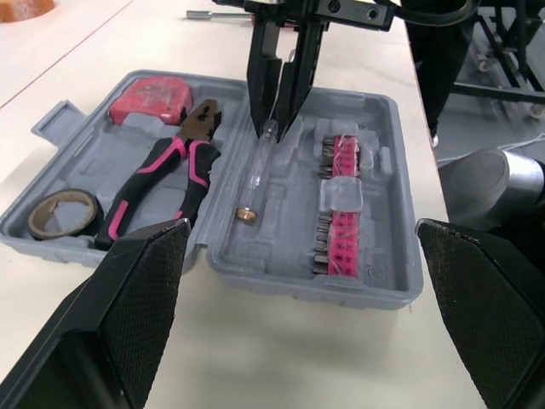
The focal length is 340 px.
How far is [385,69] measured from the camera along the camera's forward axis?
37.6cm

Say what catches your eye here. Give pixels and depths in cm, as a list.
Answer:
- tape measure (152, 97): 28.6 cm
- case (306, 285): 17.7 cm
- pliers (153, 175): 23.4 cm
- tape roll (64, 214): 21.6 cm

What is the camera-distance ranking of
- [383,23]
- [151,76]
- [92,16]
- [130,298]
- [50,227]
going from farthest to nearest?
[92,16]
[151,76]
[50,227]
[383,23]
[130,298]

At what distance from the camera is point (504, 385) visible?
0.065 meters

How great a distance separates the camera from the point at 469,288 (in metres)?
0.077

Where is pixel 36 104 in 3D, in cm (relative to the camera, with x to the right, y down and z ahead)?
(-21.8, -9.2, 30.6)

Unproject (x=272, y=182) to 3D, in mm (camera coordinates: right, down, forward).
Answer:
(0, -15, 239)

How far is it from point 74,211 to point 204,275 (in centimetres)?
10.0

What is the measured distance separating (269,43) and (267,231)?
11.9 centimetres

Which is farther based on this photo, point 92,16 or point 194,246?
point 92,16

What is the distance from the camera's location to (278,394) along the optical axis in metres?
0.155

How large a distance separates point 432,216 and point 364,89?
168 mm

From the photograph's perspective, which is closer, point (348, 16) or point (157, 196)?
point (348, 16)

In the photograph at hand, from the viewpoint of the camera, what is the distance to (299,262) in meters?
0.199

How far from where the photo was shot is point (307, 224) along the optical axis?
21.6 cm

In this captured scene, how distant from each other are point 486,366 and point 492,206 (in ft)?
1.078

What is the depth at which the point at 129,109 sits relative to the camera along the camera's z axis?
277mm

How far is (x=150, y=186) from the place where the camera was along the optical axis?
233mm
